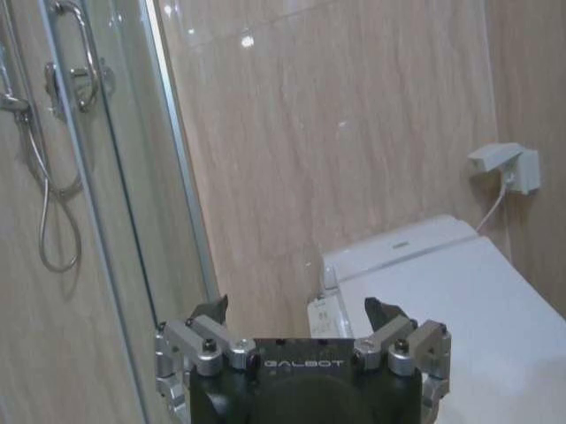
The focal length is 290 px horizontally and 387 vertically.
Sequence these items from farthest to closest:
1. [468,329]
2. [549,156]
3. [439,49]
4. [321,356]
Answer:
[439,49]
[549,156]
[468,329]
[321,356]

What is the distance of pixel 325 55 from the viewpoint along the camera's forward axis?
3.226ft

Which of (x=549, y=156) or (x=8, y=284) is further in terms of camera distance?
(x=8, y=284)

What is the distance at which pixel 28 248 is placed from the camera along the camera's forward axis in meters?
1.032

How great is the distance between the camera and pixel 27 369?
1.052 m

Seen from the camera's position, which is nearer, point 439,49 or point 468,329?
point 468,329

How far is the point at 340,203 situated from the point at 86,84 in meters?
0.763

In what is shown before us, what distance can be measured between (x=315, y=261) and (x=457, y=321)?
0.520 m

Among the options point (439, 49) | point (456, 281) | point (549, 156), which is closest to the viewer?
point (456, 281)

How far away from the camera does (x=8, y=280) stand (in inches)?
40.83

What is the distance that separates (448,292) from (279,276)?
1.848ft

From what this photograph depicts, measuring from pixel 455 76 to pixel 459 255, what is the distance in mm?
549

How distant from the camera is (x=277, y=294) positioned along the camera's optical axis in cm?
104.4

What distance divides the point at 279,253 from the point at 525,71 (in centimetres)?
87.5

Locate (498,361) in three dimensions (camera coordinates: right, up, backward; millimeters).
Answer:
(372, -192, -503)

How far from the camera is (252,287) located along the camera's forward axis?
1043 millimetres

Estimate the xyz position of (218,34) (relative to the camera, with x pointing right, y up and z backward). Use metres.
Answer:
(-0.240, 0.481, -1.008)

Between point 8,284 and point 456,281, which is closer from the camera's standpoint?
point 456,281

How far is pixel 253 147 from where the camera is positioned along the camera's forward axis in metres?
1.008

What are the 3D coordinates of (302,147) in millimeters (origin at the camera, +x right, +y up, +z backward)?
(55, 180, -1003)

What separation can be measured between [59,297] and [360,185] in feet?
3.703

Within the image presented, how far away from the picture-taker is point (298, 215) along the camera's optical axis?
102.3 centimetres

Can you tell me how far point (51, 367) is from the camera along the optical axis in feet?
3.455
